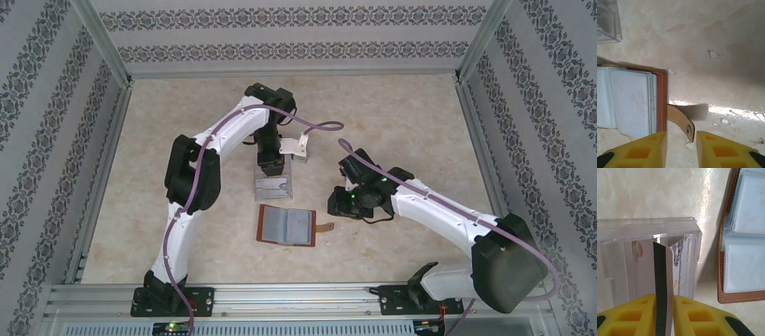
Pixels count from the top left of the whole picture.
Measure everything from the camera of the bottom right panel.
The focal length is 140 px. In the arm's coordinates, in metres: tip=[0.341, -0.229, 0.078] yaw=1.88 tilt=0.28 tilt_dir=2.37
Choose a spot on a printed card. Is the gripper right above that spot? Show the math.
Printed card: pixel (678, 257)
Going straight down, the gripper lands at: (665, 301)
Gap right in the image ≈ 0.019 m
Gap up in the image ≈ 0.018 m
Image right, in the arm's axes = (cos(yaw), sin(yaw)) = (cos(1.88), sin(1.88)) = (-0.304, 0.953)
Image up, in the arm's axes = (-sin(yaw), cos(yaw)) = (-0.953, -0.304)
Move = gap right · image right + gap up · image up = 0.019 · (-0.304, 0.953) + 0.018 · (-0.953, -0.304) = (-0.023, 0.013) m
New position = tip + move = (0.341, -0.229) + (-0.023, 0.013) = (0.318, -0.216) m
Length of the move = √((-0.023)² + 0.013²) = 0.026 m
Lined up (within 0.02 m)? 0.026 ≥ 0.02, so no
